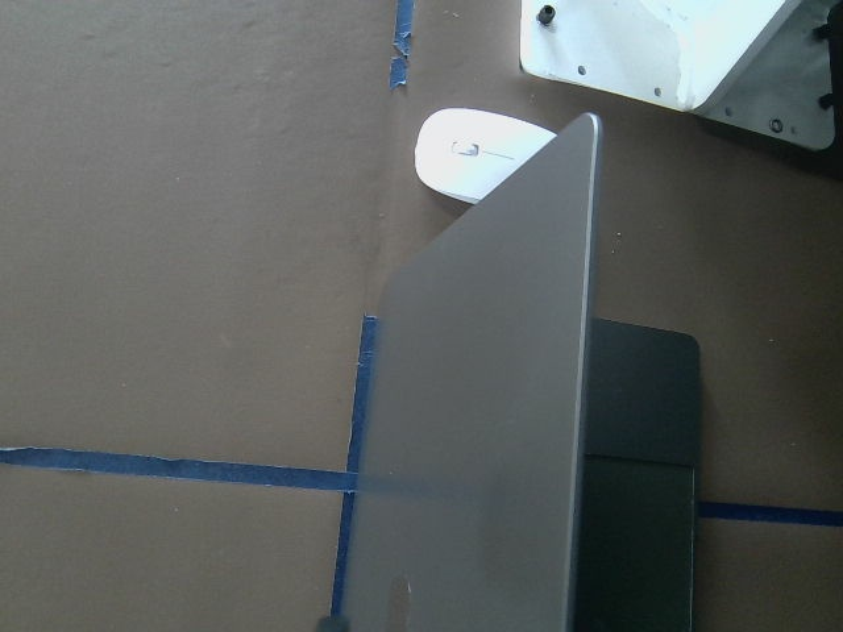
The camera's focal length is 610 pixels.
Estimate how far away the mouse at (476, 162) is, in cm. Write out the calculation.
Real size ~ 5.8 cm
Opposite edges: (464, 201), (493, 113)
Size in the image = sqrt((493 - 464)**2 + (201 - 113)**2) = 93 px
Depth = focal length * real size / size in the image = 610 * 5.8 / 93 = 38.0 cm
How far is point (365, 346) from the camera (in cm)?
34.3
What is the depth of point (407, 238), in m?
0.363
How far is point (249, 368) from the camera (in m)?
0.325
